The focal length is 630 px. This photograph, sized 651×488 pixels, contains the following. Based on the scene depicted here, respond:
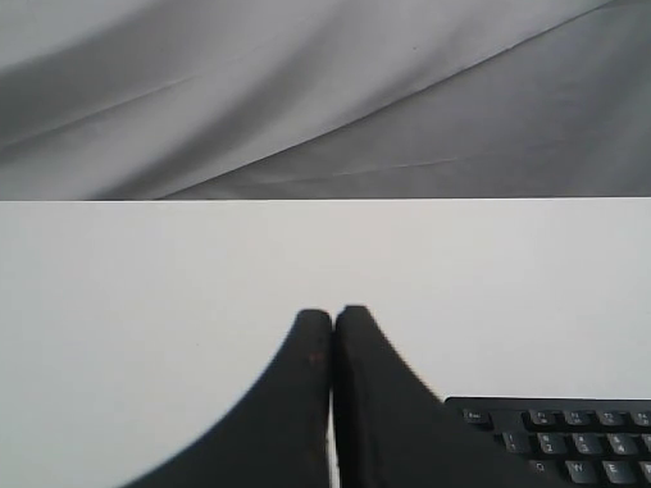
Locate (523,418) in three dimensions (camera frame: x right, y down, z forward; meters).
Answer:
(0.106, 0.093, 0.345)

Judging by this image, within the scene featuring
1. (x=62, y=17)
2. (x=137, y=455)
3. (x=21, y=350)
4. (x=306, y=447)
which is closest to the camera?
(x=306, y=447)

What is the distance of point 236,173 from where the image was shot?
122.3cm

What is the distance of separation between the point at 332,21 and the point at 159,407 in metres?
0.836

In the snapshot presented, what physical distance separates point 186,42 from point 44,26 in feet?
0.727

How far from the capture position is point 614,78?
3.638ft

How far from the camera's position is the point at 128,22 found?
1023 mm

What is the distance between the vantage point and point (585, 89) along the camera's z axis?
1.121 m

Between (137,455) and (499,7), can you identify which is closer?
(137,455)

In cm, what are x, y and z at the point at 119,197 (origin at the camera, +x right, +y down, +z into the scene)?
(-39.2, -8.8, 120.4)

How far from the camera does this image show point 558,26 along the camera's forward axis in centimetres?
106.1

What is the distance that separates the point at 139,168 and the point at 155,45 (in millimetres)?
240

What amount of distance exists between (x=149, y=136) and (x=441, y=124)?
0.543 m

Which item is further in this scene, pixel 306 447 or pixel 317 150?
pixel 317 150

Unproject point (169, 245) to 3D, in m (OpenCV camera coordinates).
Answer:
(-0.135, 0.001, 0.547)

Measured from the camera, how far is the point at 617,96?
112.6 cm

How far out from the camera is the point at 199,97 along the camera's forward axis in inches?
44.37

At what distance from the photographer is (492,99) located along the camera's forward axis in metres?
1.138

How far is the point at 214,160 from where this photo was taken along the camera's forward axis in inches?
47.41

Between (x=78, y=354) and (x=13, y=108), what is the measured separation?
0.801m

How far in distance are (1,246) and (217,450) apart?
0.542 meters

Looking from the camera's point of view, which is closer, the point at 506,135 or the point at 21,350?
the point at 21,350

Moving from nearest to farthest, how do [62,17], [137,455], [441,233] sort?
[137,455]
[441,233]
[62,17]
